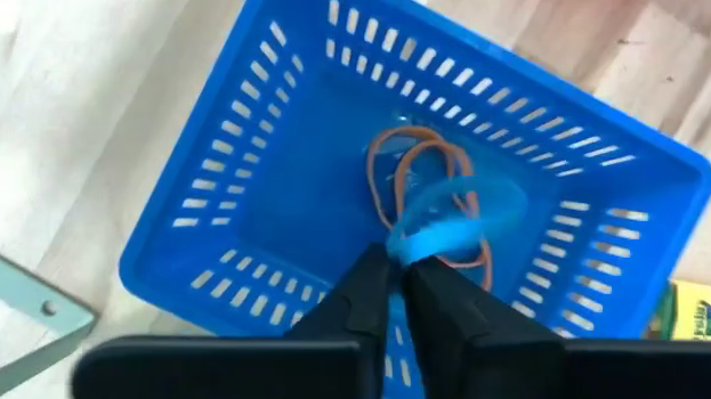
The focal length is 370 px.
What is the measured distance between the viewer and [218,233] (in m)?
0.14

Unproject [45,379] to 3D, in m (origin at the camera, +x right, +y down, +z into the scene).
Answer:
(-0.137, 0.080, 0.163)

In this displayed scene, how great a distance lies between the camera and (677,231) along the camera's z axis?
0.372ft

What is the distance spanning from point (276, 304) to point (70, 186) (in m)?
0.11

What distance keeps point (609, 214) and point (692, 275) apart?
81mm

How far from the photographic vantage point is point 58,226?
16.1cm

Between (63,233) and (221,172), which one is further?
(63,233)

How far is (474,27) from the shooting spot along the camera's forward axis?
0.17 metres

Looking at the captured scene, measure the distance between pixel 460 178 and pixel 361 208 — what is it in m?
0.04

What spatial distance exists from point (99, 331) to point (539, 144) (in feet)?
0.67

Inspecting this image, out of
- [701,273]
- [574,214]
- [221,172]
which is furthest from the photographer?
[701,273]

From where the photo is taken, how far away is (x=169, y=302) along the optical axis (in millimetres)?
108

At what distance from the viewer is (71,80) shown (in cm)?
15.9

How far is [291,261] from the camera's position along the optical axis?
0.16m

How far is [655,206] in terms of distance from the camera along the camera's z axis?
0.12m

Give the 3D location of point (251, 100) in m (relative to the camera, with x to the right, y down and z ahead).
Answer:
(-0.036, -0.034, 0.127)

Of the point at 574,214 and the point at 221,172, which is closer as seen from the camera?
the point at 221,172

